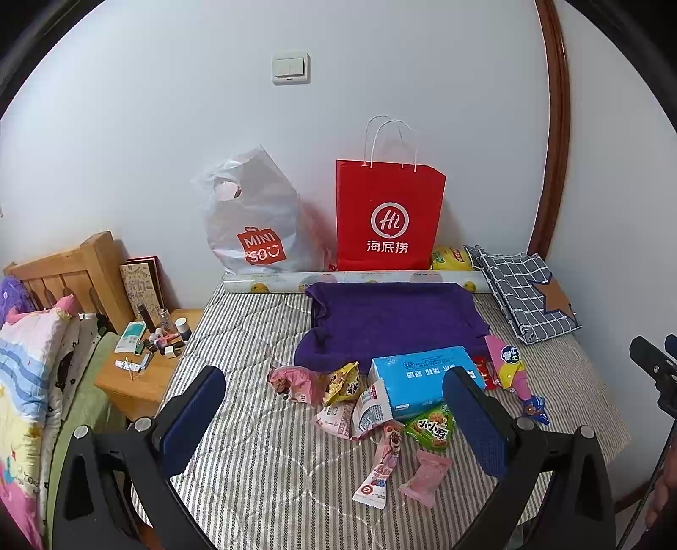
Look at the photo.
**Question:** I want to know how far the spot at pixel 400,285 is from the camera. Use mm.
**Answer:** ~561 mm.

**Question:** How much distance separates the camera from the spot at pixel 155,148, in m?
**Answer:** ~0.514 m.

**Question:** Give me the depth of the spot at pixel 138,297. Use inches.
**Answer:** ~27.9 in.

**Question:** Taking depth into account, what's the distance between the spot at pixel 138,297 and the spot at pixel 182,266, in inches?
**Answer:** ~8.4 in.

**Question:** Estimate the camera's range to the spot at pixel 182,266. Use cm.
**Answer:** ~72.8 cm.

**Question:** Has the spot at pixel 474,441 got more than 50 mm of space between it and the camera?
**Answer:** Yes.

